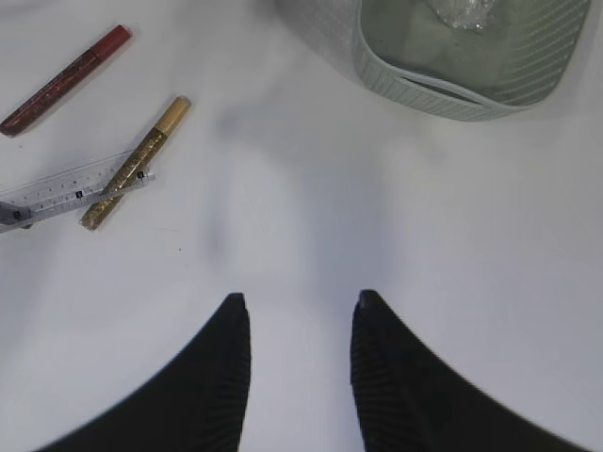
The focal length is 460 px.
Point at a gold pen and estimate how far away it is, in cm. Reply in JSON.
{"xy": [137, 160], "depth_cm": 37.7}
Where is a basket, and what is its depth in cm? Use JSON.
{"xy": [451, 88], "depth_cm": 30.9}
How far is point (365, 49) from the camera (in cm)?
31.3
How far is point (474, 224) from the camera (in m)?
0.40
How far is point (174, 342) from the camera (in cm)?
37.8
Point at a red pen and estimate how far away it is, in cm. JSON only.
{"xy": [67, 81], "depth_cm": 38.2}
